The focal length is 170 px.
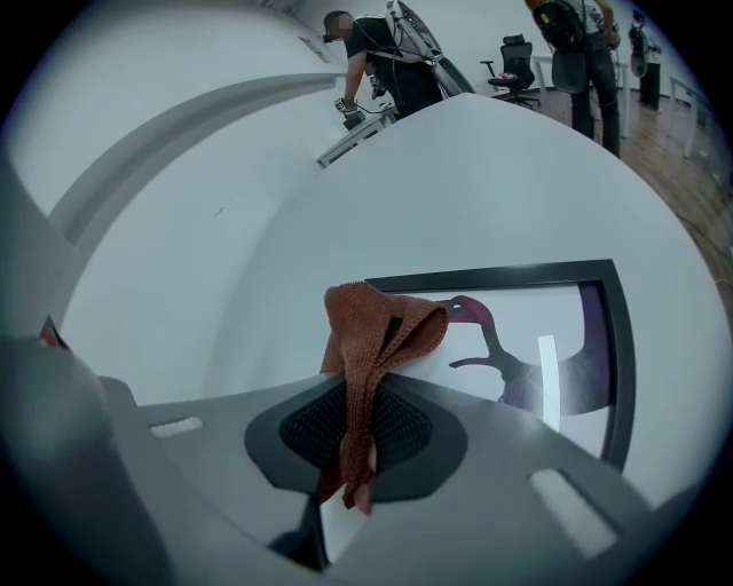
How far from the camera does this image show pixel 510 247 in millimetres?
107

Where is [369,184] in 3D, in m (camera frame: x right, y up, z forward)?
(0.006, 0.198, 0.299)

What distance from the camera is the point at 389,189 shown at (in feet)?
0.811

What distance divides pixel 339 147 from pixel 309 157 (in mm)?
228

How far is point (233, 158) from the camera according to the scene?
2.032 feet

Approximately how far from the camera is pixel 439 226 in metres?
0.157

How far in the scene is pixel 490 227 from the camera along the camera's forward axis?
4.88 inches

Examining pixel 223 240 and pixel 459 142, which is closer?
pixel 459 142

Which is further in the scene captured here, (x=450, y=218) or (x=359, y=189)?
(x=359, y=189)

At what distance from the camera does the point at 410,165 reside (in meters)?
0.251

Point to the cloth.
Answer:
(372,332)

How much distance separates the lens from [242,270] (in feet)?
2.109

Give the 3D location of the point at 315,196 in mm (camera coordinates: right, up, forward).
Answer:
(-159, 290, 492)

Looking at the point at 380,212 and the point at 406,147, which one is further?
the point at 406,147

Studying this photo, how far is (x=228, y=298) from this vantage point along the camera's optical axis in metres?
0.581

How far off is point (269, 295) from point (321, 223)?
18.3 cm

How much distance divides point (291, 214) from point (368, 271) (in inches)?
20.78

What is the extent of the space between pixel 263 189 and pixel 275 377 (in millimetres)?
950
